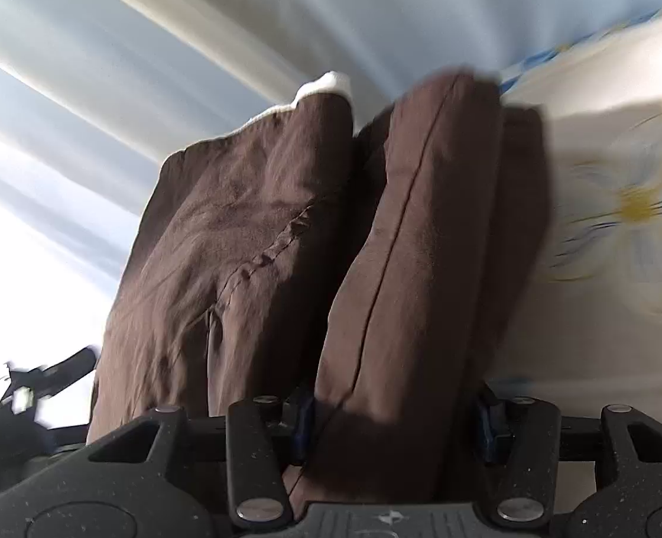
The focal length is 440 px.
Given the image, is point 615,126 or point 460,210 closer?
point 460,210

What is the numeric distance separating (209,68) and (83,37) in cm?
17.8

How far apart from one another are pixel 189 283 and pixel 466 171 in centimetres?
11.7

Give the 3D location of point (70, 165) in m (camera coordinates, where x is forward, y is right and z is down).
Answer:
(0.646, -0.453, -0.178)

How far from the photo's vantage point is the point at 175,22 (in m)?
0.369

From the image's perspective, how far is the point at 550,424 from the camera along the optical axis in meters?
0.075

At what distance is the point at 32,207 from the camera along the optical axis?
0.747 m

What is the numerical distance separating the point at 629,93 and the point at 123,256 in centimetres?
89.8

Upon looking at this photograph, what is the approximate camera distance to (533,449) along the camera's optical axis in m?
0.067

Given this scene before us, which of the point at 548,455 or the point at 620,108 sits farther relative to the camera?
the point at 620,108

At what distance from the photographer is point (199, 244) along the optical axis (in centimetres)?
18.7

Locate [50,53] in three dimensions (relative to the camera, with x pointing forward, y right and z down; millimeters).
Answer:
(439, -378, -279)

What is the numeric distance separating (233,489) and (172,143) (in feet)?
1.961

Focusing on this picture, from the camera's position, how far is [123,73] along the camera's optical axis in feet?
1.559

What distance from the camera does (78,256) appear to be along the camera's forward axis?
0.814 meters

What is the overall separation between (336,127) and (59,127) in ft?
2.008

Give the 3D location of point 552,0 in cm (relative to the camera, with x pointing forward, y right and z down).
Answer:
(34.2, 21.1, -27.7)

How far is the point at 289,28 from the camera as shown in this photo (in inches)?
17.06

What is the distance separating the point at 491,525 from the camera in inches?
2.03

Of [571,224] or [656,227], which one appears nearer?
[656,227]

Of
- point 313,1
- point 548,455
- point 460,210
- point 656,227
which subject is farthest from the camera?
point 313,1

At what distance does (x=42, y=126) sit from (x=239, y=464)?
0.723m

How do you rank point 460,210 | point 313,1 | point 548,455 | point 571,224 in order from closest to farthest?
point 548,455
point 460,210
point 571,224
point 313,1
